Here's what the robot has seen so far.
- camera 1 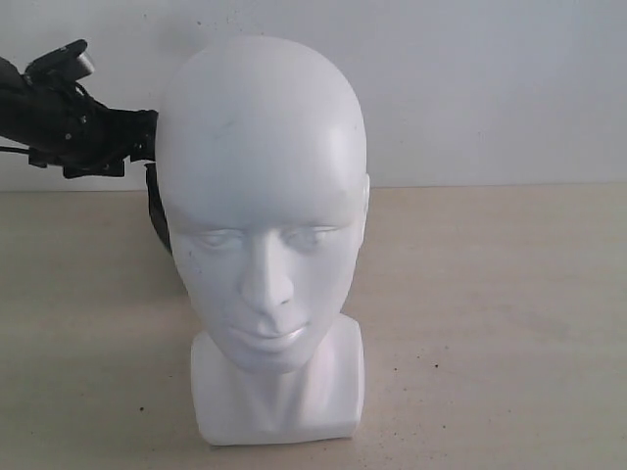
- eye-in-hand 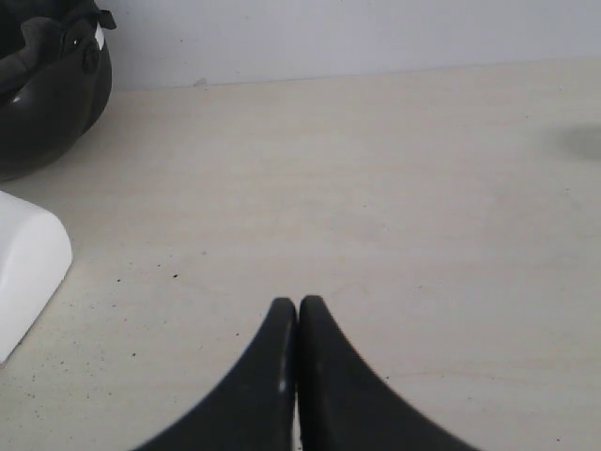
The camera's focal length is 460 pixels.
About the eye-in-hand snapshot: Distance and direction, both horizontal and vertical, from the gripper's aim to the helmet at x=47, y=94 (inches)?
left by 9.0 inches, then up by 0.7 inches
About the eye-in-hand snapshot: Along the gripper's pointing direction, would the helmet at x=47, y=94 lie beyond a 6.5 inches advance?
yes
